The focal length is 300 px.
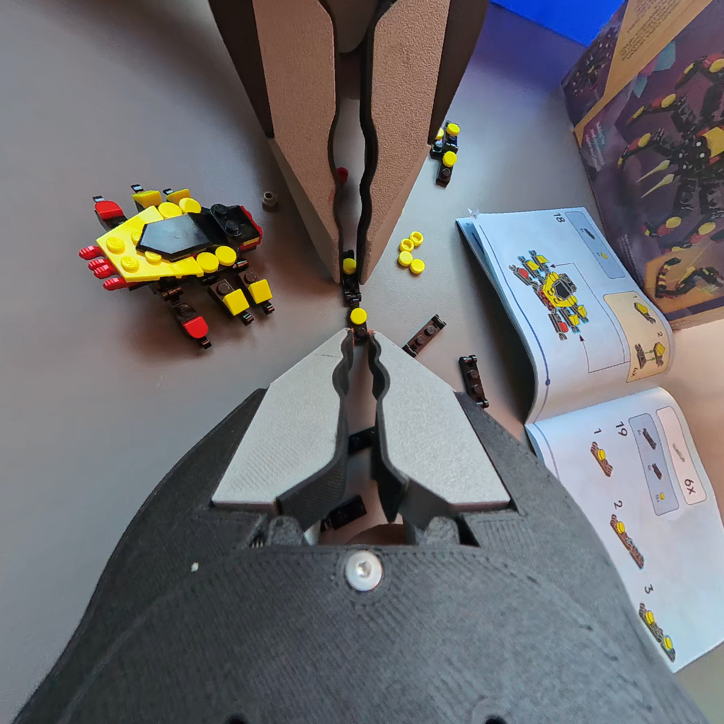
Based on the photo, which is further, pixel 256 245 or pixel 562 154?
pixel 562 154

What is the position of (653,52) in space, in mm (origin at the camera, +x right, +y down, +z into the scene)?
(167, -178, 175)

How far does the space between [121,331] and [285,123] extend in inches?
4.29

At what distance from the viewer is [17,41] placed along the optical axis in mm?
149

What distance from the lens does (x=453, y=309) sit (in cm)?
17.1

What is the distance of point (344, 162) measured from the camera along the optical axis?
177 millimetres

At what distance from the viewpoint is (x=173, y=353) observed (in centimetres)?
13.5

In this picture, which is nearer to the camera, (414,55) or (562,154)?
(414,55)

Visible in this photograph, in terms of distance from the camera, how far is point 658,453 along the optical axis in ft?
0.573

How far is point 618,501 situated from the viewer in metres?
0.164

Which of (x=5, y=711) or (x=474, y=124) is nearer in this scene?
(x=5, y=711)

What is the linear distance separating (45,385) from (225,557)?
0.422ft

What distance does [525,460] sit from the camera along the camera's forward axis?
73 millimetres

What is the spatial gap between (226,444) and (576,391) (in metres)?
0.172

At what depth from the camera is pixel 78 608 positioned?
0.110m

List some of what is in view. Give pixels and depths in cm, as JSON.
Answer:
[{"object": "open instruction booklet", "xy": [587, 352], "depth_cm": 16.0}, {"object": "yellow tile", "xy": [358, 315], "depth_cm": 15.1}, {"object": "small grey stud", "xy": [270, 198], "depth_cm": 15.8}]

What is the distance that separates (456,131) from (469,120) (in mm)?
29

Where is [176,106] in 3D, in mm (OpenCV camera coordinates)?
(-98, -135, 161)
